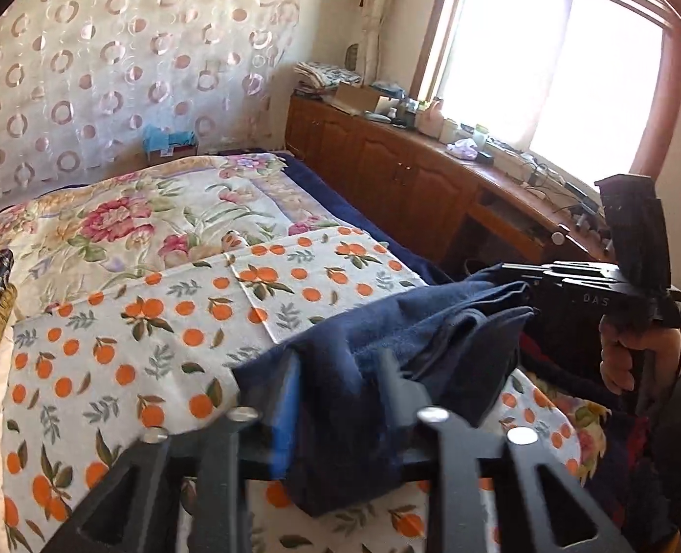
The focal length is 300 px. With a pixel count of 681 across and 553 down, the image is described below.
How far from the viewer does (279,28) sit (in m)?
1.453

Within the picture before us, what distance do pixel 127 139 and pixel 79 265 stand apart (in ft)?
4.150

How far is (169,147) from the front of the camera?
1440 mm

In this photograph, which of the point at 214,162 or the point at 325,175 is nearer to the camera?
the point at 214,162

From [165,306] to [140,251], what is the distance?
1.817 feet

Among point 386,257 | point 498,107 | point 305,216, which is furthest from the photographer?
point 498,107

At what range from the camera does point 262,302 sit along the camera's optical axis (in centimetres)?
30.9

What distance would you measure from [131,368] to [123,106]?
1.826 metres

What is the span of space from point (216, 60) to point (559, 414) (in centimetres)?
213.4

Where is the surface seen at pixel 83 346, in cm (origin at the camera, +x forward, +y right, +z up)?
(20.4, -24.6, -6.5)

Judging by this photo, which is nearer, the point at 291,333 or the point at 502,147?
the point at 291,333

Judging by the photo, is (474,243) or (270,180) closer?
(270,180)

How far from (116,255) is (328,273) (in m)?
0.647

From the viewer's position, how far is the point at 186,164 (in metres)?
1.104

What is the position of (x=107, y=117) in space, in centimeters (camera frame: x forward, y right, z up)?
(117.4, -134.4, 94.1)

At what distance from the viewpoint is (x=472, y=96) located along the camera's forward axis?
142.1 centimetres

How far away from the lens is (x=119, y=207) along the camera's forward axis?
0.806 meters

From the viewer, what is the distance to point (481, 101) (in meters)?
1.393

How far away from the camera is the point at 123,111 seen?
4.027 ft

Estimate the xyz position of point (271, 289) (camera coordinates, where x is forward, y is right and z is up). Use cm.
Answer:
(32.5, -7.6, -1.4)

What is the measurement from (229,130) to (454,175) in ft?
4.728

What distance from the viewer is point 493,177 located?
117.6 cm

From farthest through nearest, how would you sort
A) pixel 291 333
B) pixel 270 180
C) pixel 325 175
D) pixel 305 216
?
pixel 325 175 > pixel 270 180 > pixel 305 216 > pixel 291 333
